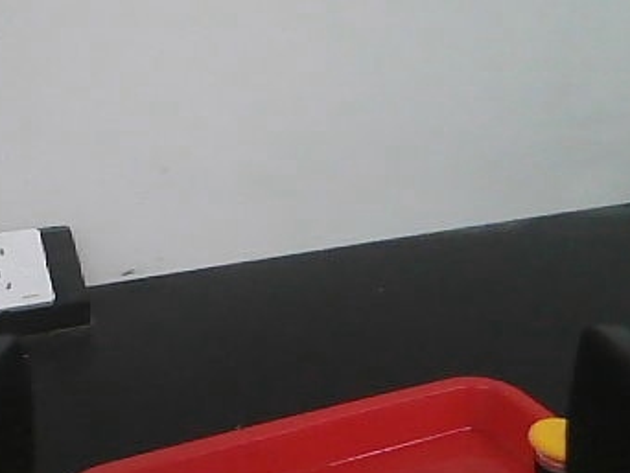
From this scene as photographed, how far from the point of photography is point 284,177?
0.99 metres

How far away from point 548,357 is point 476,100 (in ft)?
1.25

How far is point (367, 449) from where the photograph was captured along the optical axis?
0.65 m

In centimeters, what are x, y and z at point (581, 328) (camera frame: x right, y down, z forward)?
(24.5, 8.4, 85.1)

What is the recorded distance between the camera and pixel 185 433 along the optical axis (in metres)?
0.68

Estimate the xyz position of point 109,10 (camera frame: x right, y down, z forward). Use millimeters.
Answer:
(-194, -215, 848)

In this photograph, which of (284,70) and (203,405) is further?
(284,70)

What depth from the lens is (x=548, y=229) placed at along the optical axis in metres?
1.12

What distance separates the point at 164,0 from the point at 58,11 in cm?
10.2

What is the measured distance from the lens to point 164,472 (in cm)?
58.3

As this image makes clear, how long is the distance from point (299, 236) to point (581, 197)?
40.1 centimetres

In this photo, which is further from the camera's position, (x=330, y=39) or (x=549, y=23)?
(x=549, y=23)

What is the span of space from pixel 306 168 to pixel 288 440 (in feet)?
1.41

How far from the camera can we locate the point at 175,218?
0.95 m

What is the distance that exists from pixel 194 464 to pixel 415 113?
557 mm

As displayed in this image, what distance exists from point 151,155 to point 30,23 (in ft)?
0.58

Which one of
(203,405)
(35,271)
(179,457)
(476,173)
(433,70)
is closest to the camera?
(179,457)

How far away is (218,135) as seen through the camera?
0.94 metres

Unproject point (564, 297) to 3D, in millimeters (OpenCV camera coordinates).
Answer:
(249, 60, 919)

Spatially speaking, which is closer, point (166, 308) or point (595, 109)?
point (166, 308)

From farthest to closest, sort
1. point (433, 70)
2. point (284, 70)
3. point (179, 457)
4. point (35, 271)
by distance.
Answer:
1. point (433, 70)
2. point (284, 70)
3. point (35, 271)
4. point (179, 457)

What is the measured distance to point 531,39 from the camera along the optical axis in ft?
3.49

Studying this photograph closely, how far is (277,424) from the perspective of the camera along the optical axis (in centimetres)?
62.9
